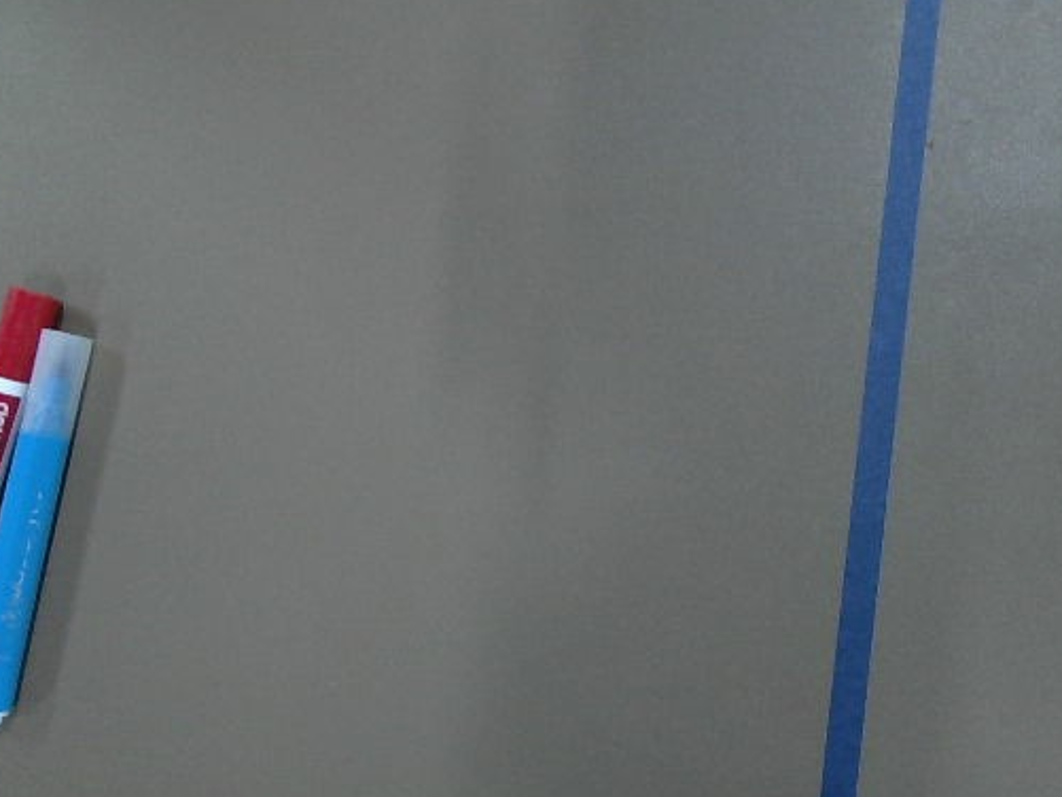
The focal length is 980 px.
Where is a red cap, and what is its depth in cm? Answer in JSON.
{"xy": [32, 312], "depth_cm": 33.2}
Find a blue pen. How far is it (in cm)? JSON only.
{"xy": [26, 518], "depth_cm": 32.4}
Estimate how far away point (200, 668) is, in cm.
32.0
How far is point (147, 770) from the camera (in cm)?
32.0
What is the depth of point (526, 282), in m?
0.32
